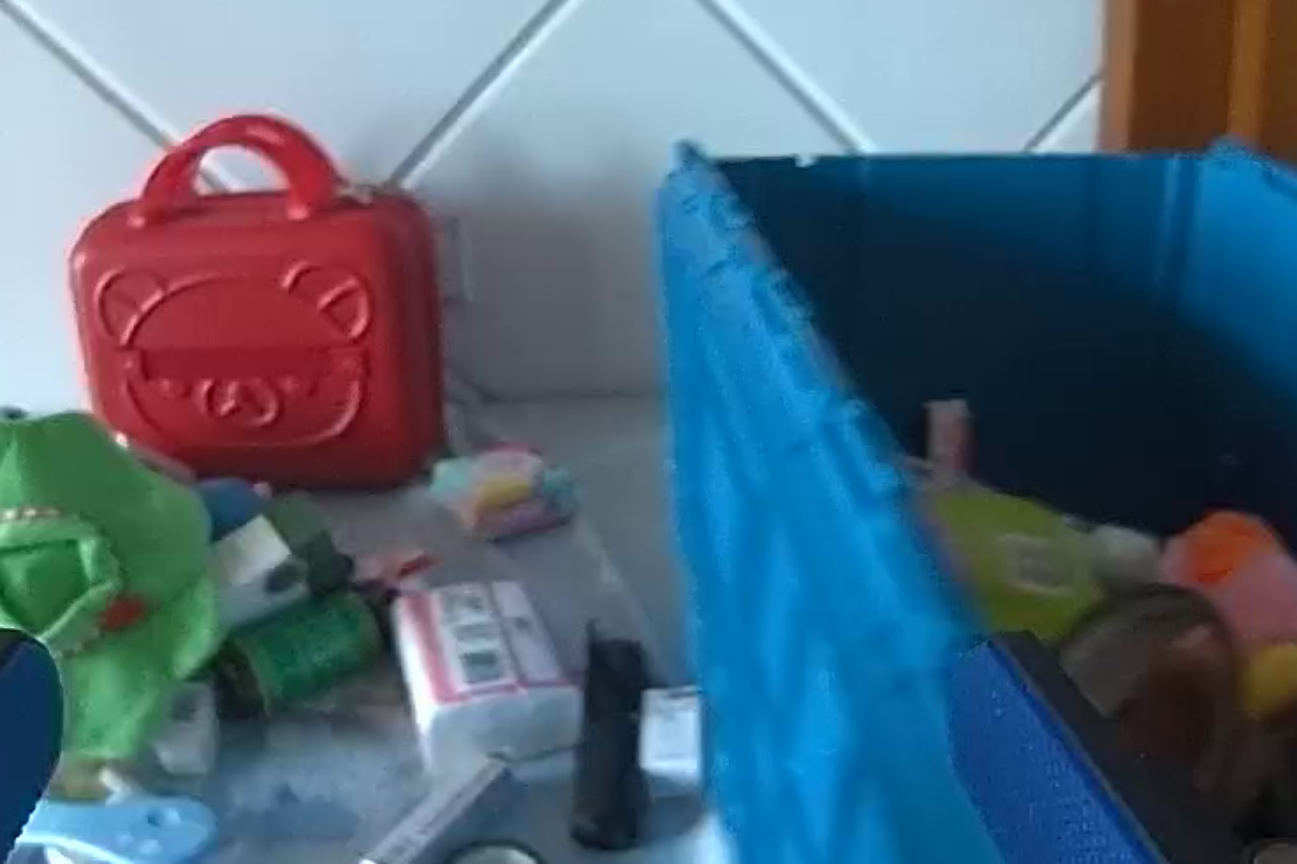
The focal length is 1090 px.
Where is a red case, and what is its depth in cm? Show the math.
Pixel: (249, 329)
Opposite edges: (73, 300), (437, 300)
Apparent size = 437 - 73 = 364 px
Physical size ≈ 29.0 cm
Depth = focal length × physical size / apparent size = 1090 × 29.0 / 364 = 86.8 cm
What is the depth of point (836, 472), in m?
0.28
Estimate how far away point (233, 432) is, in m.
0.84
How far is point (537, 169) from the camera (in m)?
0.96
